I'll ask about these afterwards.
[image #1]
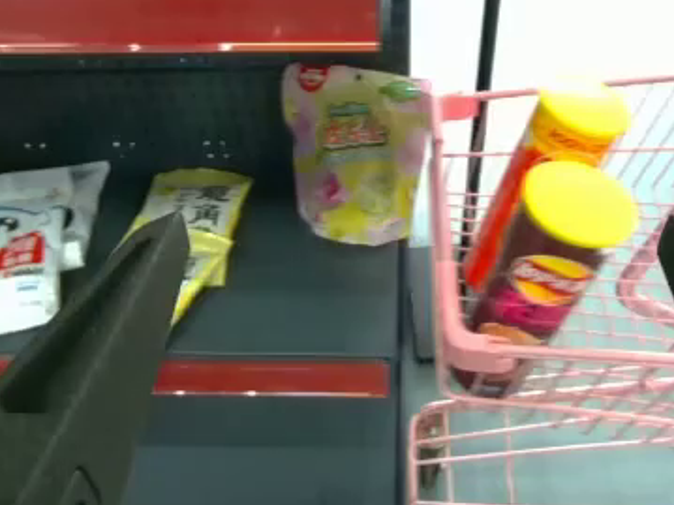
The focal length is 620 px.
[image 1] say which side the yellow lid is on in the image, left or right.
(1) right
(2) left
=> 1
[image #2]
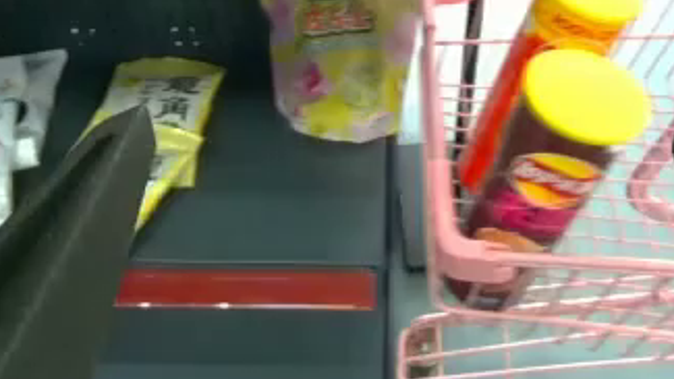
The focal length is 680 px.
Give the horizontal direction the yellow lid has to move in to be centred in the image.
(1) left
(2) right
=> 1
